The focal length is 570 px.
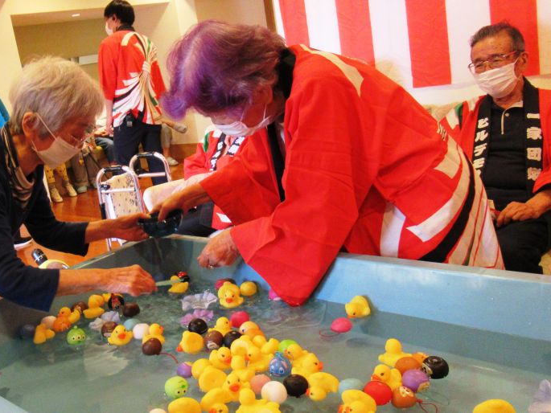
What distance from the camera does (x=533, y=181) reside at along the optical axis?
7.86 feet

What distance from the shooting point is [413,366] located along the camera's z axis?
3.67ft

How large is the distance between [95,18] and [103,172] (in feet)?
22.5

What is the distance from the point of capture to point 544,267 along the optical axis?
2.22 m

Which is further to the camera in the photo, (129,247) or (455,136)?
(455,136)

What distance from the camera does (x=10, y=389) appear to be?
4.25 ft

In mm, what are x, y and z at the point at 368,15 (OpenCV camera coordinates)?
(535, -1096, 3252)

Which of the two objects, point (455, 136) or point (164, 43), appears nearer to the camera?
point (455, 136)

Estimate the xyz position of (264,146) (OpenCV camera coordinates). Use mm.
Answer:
(-35, -187, 1767)

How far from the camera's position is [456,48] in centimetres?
300

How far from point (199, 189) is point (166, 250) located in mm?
260

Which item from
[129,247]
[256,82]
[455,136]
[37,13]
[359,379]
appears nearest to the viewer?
[359,379]

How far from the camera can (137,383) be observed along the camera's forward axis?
1.26m

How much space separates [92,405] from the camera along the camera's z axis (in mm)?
1188

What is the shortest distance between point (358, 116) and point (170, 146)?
7242 millimetres

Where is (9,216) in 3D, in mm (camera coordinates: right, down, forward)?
(-743, 28, 1586)

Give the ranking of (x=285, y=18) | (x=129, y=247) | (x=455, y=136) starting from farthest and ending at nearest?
(x=285, y=18) > (x=455, y=136) > (x=129, y=247)

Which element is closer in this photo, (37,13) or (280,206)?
(280,206)

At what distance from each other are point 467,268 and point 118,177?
236cm

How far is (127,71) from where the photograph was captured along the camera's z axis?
4.17m

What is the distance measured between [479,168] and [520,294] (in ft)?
4.80

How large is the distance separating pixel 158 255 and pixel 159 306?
32 centimetres

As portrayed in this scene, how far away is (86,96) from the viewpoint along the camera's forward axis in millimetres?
1573
